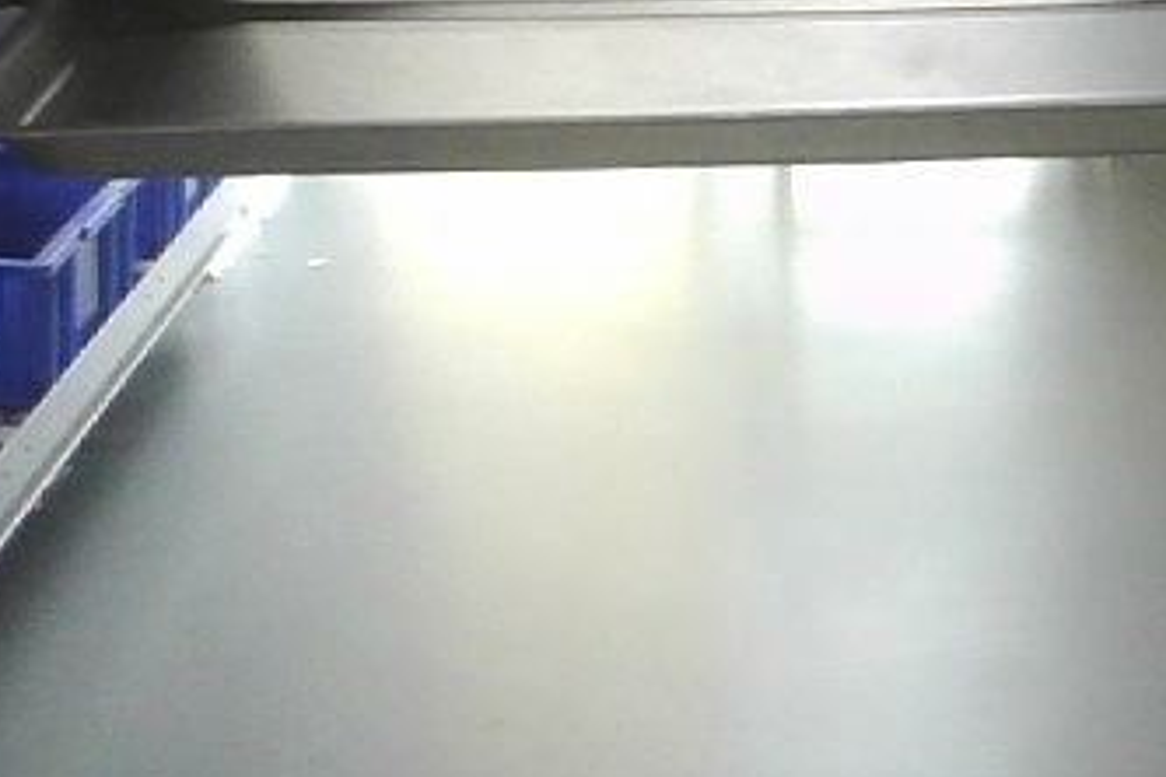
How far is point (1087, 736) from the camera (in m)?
1.586
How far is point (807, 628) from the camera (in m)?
1.783
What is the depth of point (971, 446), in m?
2.185
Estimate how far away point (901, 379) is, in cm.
241.6
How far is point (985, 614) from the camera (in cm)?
179.4
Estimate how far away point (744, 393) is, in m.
2.300
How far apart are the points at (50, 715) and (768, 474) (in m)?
0.810
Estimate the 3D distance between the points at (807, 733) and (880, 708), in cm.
8.5
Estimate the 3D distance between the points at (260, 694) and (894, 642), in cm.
62.7
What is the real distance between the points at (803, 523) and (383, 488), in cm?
51.8
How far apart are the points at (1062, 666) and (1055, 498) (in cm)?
32.3
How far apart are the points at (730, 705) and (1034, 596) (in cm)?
36.9
